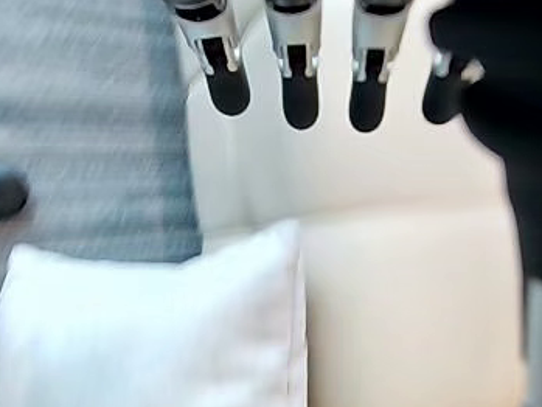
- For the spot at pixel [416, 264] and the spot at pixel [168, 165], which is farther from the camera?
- the spot at pixel [168, 165]
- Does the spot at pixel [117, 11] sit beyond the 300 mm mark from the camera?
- yes
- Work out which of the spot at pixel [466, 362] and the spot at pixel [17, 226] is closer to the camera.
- the spot at pixel [466, 362]
